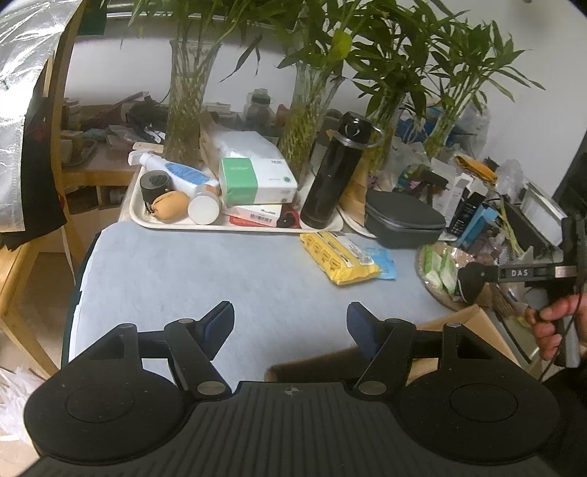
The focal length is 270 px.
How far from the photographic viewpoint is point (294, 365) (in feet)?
0.524

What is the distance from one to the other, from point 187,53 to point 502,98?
154.8 cm

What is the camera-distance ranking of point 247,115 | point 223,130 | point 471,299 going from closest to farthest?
point 471,299
point 223,130
point 247,115

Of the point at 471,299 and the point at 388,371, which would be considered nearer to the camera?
the point at 388,371

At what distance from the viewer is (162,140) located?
0.646 metres

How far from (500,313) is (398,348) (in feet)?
2.297

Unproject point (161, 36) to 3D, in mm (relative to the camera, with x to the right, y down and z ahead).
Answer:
(-483, -773, 702)

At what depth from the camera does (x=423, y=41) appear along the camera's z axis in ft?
1.528

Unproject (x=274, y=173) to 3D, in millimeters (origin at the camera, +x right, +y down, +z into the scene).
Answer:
(-31, -133, 497)

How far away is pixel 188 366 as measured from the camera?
6.8cm

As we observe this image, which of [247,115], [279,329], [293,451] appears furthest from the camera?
[247,115]

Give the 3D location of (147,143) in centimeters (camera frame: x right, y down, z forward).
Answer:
(-36.3, -25.4, 58.3)

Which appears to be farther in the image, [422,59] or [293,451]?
[422,59]

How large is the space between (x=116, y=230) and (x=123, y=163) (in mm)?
403

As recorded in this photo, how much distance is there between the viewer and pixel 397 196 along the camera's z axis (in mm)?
635

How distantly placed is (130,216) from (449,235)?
2.731 feet

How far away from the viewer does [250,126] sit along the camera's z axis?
2.864ft

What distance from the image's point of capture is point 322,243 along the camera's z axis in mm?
468

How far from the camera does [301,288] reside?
43.6 centimetres

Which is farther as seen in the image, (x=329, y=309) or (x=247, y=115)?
(x=247, y=115)

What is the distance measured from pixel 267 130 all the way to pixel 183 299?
708mm

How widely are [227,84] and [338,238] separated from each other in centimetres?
80.4

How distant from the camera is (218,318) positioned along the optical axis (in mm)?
120
